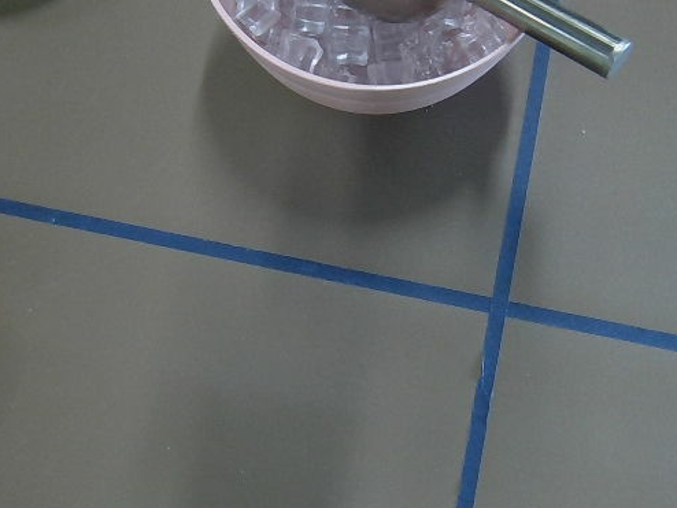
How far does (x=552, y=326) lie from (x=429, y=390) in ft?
0.280

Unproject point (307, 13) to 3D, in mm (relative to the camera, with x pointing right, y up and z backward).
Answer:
(-18, 144, -382)

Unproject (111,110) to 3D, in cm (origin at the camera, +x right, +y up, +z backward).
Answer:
(-15.0, 9.5, -42.5)

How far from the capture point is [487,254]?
39.5 centimetres

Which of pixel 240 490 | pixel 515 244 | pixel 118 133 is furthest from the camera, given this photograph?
pixel 118 133

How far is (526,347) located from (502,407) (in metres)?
0.039

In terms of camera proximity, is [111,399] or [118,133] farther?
[118,133]

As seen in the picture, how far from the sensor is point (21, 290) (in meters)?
0.401

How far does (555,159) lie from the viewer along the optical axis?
0.407m

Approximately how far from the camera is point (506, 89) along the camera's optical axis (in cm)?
41.8

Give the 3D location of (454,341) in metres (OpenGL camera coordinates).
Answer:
(0.071, -0.054, -0.384)

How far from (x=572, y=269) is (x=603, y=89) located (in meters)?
0.123

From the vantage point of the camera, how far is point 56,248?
40.6 centimetres

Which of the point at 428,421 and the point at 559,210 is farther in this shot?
the point at 559,210

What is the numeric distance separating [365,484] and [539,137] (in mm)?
243

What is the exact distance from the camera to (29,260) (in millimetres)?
405

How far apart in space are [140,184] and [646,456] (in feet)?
1.158

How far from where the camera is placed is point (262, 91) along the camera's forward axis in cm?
42.5

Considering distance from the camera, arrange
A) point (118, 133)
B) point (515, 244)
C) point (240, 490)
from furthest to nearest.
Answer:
point (118, 133) > point (515, 244) > point (240, 490)

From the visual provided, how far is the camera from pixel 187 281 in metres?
0.398

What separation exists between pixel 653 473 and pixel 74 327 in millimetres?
358

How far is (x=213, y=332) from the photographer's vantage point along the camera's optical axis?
0.391 meters

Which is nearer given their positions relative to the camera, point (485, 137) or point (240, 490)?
point (240, 490)
